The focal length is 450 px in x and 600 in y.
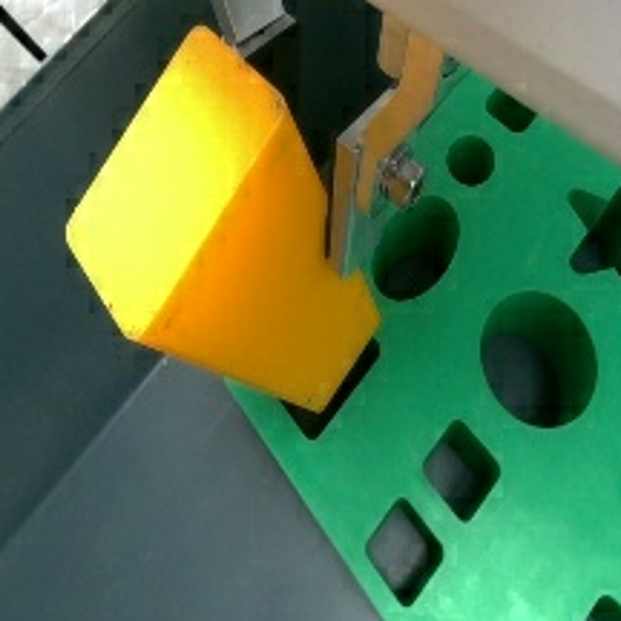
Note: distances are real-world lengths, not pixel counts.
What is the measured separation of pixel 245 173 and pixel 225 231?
0.040 feet

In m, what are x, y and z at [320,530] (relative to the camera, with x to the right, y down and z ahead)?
(0.006, 0.097, 0.268)

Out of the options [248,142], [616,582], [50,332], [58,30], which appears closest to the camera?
[248,142]

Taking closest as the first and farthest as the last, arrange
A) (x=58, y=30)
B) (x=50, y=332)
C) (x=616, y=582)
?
(x=616, y=582)
(x=50, y=332)
(x=58, y=30)

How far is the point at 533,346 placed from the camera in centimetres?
27.7

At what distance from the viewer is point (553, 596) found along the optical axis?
7.86 inches

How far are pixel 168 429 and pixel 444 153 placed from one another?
0.220m

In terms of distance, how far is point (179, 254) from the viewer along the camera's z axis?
108 millimetres

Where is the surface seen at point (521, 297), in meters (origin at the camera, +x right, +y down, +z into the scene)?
(0.111, -0.005, 0.242)

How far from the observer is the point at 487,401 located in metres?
0.226

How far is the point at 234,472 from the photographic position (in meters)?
0.284

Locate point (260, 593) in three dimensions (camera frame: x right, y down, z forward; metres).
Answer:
(-0.029, 0.124, 0.263)

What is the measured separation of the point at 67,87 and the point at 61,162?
3.0 centimetres

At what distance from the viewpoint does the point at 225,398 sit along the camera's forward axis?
298 mm

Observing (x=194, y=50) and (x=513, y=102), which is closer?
(x=194, y=50)

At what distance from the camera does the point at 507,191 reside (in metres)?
0.254

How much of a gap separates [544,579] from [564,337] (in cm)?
9.7

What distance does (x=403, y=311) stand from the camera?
24.5 cm

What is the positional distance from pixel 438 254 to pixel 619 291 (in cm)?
9.7

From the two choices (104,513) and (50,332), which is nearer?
(50,332)

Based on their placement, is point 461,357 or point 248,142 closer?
point 248,142

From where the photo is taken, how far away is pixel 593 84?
0.059 meters

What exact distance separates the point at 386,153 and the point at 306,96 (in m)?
0.206
